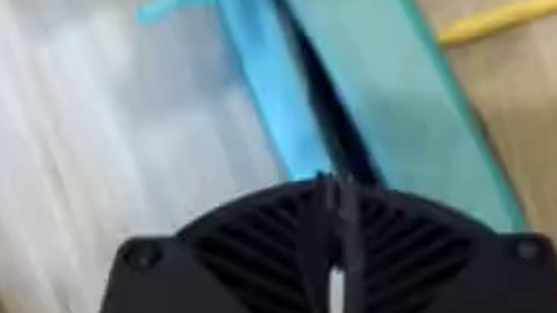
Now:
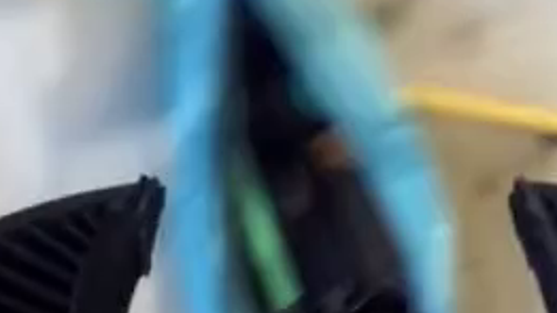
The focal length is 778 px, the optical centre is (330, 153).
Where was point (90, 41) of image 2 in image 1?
[149, 31]
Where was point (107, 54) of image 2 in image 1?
[166, 41]
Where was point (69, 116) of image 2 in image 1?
[140, 105]
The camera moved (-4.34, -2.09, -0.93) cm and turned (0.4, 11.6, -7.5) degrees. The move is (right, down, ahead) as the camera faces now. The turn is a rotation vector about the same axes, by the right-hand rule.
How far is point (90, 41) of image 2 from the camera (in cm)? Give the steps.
In image 1: (149, 31)
Lens distortion: small
Without the rotation = (149, 31) rotated by (-0.4, -11.6, 7.5) degrees = (-8, -7)
Parallax in x = -8 - 90 = -98 px
Pixels from centre = -8 - 330 = -338 px
Depth = (focal length * move right - pixels from centre * move ahead) / parallax = (778 * (-4.34) - (-338) * (-0.93)) / (-98) = (-3376.52 - 314.34) / (-98) = -3690.86 / (-98) = 37.7 cm
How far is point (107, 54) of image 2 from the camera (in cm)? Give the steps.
In image 1: (166, 41)
Lens distortion: small
Without the rotation = (166, 41) rotated by (-0.4, -11.6, 7.5) degrees = (10, 7)
Parallax in x = 10 - 107 = -97 px
Pixels from centre = 10 - 330 = -320 px
Depth = (focal length * move right - pixels from centre * move ahead) / parallax = (778 * (-4.34) - (-320) * (-0.93)) / (-97) = (-3376.52 - 297.6) / (-97) = -3674.12 / (-97) = 37.9 cm
